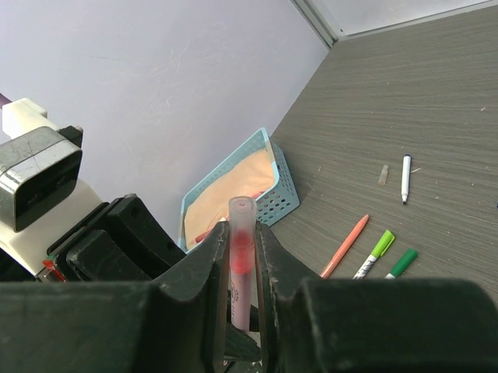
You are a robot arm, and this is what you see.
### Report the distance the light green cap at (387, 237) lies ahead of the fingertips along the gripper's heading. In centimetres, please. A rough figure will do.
Approximately 14 cm.

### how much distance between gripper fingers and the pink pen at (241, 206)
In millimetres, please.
The fingertips are 13 mm from the pink pen at (241, 206).

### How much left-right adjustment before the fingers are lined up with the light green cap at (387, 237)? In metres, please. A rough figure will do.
About 0.20 m to the right, I think.

